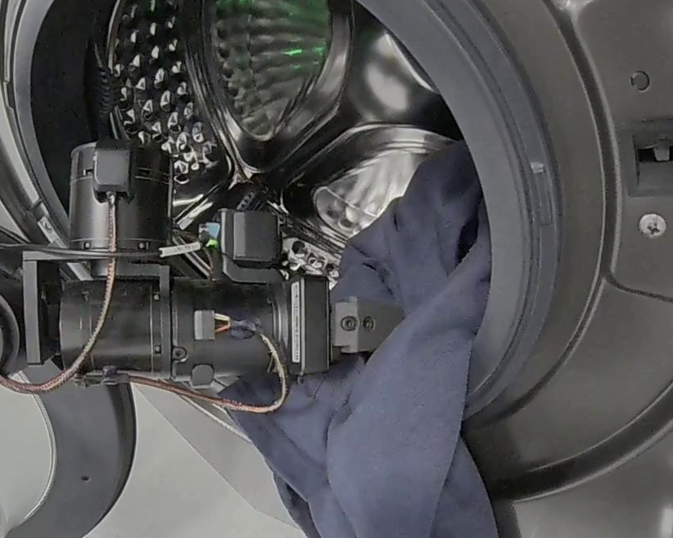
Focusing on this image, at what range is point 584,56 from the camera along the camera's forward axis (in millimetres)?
104

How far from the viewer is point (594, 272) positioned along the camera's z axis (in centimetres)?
13.5

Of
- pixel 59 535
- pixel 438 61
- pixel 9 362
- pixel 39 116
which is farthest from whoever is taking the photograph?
pixel 59 535

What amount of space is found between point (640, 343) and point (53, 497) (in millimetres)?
509

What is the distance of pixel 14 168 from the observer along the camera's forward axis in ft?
0.886

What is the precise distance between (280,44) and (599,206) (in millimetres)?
402

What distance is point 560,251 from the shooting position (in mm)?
137

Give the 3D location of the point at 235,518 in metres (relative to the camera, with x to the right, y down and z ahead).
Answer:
(-0.164, 0.417, 0.616)

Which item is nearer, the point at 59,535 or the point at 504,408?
the point at 504,408

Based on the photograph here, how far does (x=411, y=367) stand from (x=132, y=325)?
0.136 meters

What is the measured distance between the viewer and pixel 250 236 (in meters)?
0.221

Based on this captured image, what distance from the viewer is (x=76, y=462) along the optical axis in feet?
1.137

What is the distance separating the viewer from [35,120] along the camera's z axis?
0.745 feet

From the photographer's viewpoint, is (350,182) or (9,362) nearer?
(9,362)

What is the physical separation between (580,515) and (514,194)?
19.2cm

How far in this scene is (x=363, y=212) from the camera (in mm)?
526

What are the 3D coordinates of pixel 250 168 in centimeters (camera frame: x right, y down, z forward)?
(-10.5, -12.9, 53.9)

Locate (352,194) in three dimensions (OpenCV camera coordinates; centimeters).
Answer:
(1.9, -8.9, 52.2)

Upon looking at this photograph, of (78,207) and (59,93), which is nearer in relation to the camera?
(78,207)

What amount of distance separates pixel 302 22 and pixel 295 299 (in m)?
0.327

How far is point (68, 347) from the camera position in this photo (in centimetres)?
17.1

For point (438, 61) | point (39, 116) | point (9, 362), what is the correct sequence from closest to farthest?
point (438, 61) < point (9, 362) < point (39, 116)

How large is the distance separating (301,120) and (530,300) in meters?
0.392
